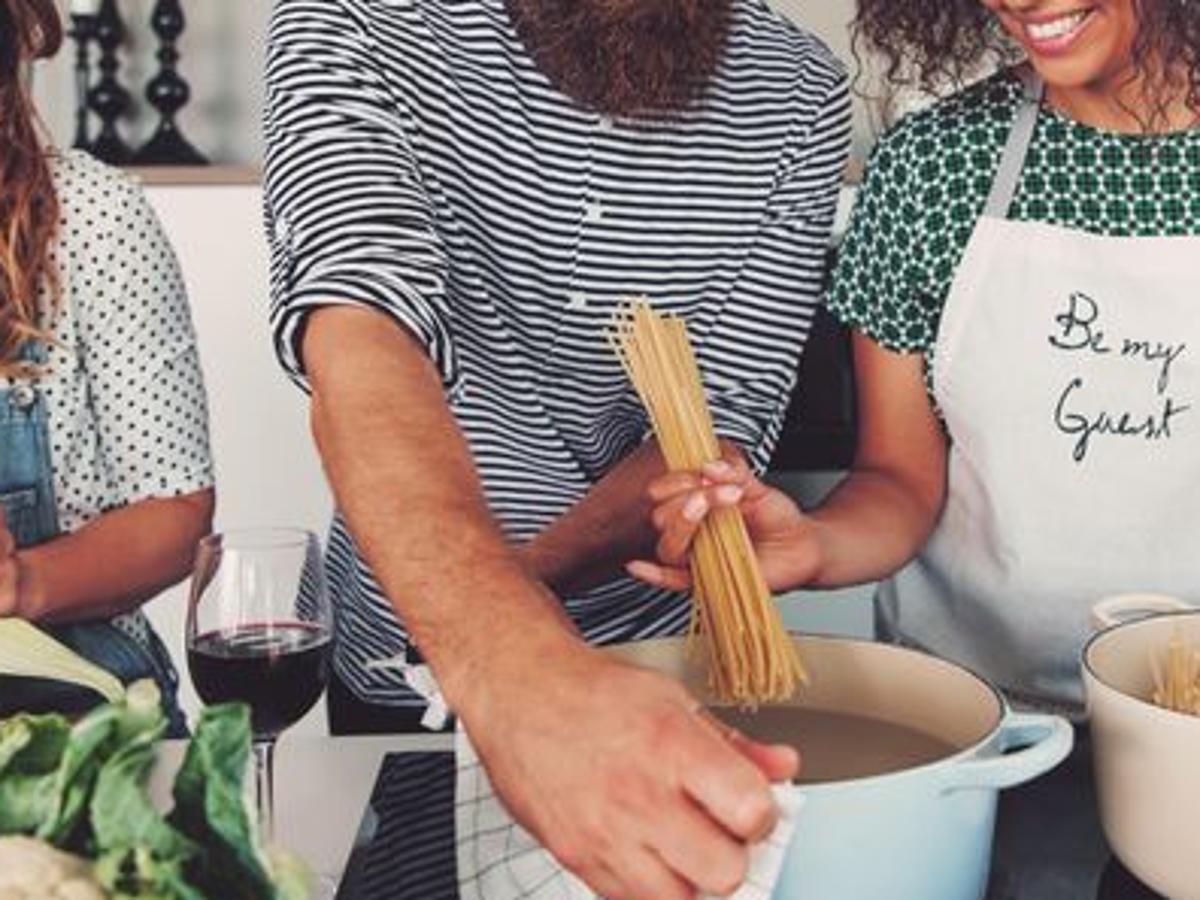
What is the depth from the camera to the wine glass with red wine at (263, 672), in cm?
86.6
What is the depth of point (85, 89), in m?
3.125
